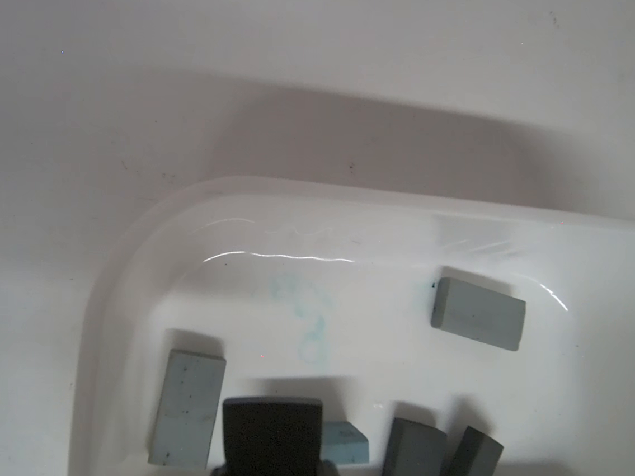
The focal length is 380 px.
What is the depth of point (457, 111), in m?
0.202
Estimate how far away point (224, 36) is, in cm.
18.4
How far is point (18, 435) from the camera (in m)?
0.161
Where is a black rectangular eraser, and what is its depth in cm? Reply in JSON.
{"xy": [415, 453], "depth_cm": 17.7}
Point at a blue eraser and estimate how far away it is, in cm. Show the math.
Location: (344, 444)
Endpoints: (344, 421), (344, 464)
Span in the image = 464 - 421 = 43 px
True span ≈ 1.9 cm
Distance from the camera = focal length * true span / span in the image = 380 * 1.9 / 43 = 16.8 cm
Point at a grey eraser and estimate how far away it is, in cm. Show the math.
Location: (478, 313)
Endpoints: (470, 338), (486, 288)
Span in the image = sqrt((486 - 470)^2 + (338 - 288)^2) = 52 px
True span ≈ 2.5 cm
Distance from the camera = focal length * true span / span in the image = 380 * 2.5 / 52 = 18.3 cm
